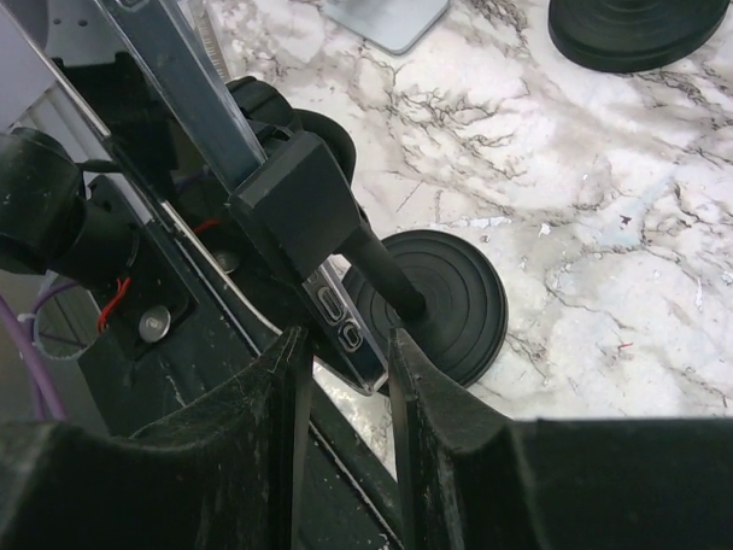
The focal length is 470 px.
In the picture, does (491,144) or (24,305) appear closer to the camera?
(491,144)

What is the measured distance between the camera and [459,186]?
33.3cm

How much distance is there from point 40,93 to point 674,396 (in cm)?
69.2

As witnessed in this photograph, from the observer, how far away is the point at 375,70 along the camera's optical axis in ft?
1.303

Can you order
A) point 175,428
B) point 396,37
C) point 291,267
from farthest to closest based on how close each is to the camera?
point 396,37
point 291,267
point 175,428

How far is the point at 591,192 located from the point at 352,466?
0.229 m

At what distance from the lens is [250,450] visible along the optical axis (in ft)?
0.256

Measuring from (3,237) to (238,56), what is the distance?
0.909ft

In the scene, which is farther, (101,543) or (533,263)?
(533,263)

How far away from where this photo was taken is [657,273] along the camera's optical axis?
270mm

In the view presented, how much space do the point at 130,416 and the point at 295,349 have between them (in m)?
0.294

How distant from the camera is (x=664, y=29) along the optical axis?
0.305 m

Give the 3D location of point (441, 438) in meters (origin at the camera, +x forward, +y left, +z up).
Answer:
(0.064, -0.010, -0.022)

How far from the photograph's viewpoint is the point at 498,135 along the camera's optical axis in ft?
1.104

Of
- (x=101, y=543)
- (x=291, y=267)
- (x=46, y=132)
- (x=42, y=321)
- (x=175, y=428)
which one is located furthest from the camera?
(x=46, y=132)

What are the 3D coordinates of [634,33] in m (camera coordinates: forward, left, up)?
(0.311, -0.178, 0.160)

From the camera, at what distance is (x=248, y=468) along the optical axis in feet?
0.253

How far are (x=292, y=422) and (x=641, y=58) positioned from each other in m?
0.330

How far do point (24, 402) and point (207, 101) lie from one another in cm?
43.5

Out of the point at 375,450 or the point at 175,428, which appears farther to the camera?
the point at 375,450

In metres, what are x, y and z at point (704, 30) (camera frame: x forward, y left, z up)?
(0.299, -0.216, 0.156)

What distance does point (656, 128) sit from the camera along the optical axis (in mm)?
299

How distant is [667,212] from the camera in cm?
28.0
